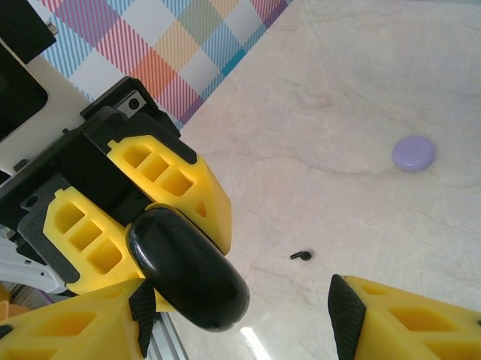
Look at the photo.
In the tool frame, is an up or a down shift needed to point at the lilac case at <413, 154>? To aim directly at the lilac case at <413, 154>, the end effector must shift, in its own frame, down.
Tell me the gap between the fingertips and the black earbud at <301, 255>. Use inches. I estimate 13.5 inches.
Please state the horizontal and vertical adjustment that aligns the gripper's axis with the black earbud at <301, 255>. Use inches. The gripper should go 3.5 inches to the right and 8.1 inches down.
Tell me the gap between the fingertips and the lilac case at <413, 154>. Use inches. I estimate 14.9 inches.
